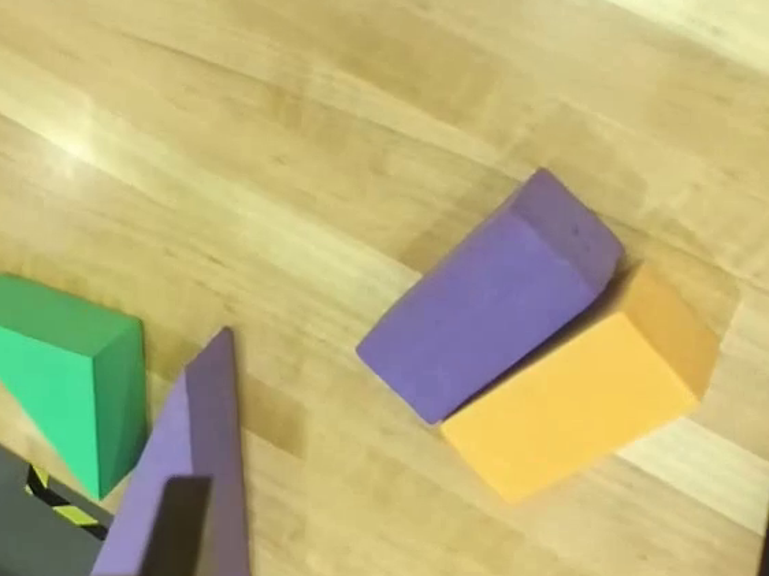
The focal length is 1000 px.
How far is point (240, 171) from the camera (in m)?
0.36
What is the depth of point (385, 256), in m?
0.35
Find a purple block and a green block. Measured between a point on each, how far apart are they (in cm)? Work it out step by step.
Purple block: pixel (528, 268), depth ≈ 28.5 cm
Green block: pixel (60, 348), depth ≈ 39.2 cm
Gap across the image ≈ 16.0 cm
Depth gap = 39.2 - 28.5 = 10.7 cm
Straight-line distance = √(gap across the image² + depth gap²) = √(16.0² + 10.7²) = 19.2 cm
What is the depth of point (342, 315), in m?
0.37
